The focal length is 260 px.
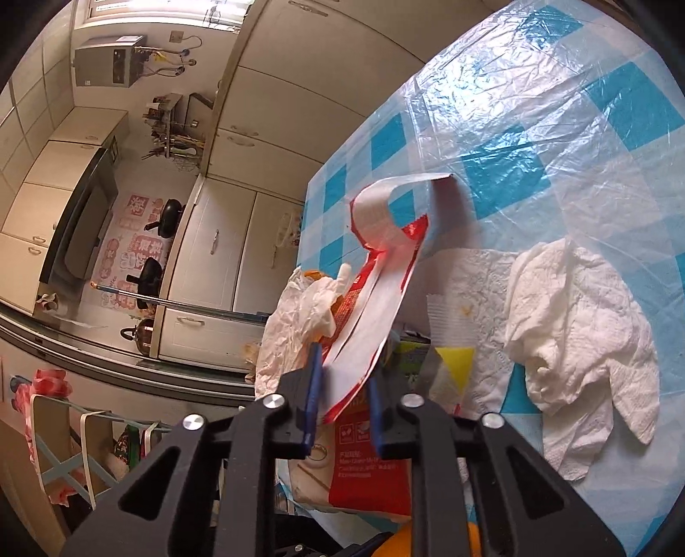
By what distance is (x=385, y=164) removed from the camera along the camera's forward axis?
0.246 metres

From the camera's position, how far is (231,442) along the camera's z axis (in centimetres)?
6.4

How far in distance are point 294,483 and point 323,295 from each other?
131 millimetres

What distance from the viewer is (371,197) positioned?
143 mm

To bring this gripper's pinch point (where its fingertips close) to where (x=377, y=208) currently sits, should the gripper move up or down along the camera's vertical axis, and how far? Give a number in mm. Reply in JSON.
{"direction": "up", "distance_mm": 80}

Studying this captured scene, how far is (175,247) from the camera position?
3.596ft

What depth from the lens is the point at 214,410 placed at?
54.7 centimetres

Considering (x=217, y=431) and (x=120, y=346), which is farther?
(x=120, y=346)

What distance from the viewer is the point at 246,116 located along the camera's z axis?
92.3 cm

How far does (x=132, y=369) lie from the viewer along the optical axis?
449mm

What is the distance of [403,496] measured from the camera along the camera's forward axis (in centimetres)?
9.2

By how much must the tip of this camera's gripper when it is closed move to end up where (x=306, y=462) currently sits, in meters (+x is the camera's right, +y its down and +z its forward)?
(-0.024, 0.076, 0.012)

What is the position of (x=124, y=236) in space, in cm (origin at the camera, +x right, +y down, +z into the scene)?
(-154.8, -36.0, 135.8)

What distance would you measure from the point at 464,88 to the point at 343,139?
1.059 metres

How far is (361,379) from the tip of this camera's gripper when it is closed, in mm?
33

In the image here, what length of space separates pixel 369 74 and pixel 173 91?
4.485 ft

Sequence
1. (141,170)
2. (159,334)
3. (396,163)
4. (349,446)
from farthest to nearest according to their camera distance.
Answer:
(141,170) > (159,334) > (396,163) > (349,446)

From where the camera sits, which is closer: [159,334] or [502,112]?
[502,112]

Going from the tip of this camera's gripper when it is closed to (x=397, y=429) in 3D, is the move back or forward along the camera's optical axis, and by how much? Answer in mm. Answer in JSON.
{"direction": "back", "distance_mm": 60}

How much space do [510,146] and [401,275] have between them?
4.45 inches

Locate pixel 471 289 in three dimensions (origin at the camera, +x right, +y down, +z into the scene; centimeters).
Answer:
(7.4, 0.1, 14.0)

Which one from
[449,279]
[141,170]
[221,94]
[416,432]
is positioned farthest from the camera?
[141,170]

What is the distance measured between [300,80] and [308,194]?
0.727 meters

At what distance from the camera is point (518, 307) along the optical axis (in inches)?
3.85

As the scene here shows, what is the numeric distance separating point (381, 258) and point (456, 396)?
8.6 centimetres

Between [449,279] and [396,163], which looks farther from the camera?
[396,163]

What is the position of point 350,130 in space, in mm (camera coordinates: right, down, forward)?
(33, -699, 1027)
